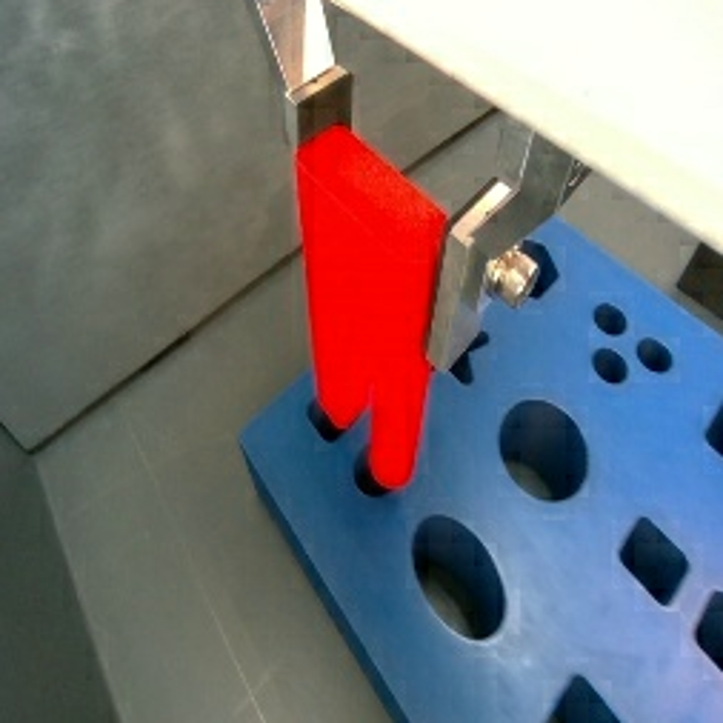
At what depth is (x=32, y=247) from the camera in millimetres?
271

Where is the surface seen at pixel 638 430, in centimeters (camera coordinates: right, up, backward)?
(13.8, -2.6, -22.4)

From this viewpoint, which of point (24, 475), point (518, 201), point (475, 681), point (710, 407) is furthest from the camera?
point (24, 475)

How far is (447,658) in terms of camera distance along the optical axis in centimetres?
17.8

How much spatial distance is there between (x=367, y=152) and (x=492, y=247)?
0.053 m

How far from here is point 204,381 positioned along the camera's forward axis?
0.303 m

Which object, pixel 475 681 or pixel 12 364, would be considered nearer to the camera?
pixel 475 681

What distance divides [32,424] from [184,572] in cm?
12.8

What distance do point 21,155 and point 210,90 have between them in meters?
0.123

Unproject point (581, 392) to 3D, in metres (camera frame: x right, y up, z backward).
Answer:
(0.115, -0.012, -0.235)

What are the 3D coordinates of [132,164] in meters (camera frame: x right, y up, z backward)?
(-0.154, 0.100, -0.296)

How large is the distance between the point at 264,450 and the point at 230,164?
18.3 cm

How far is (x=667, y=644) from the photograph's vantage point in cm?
17.9

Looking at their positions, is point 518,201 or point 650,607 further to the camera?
point 650,607

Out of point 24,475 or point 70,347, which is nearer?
point 24,475

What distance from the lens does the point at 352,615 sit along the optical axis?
0.185m

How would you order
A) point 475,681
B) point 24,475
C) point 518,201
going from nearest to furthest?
1. point 518,201
2. point 475,681
3. point 24,475

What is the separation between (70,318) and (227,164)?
133 millimetres

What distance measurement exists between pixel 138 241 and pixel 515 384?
25.1cm

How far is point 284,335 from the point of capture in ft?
1.054

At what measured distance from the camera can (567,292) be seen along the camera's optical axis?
268 mm

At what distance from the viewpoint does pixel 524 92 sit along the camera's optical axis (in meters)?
0.069

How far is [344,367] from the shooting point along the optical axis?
7.12 inches
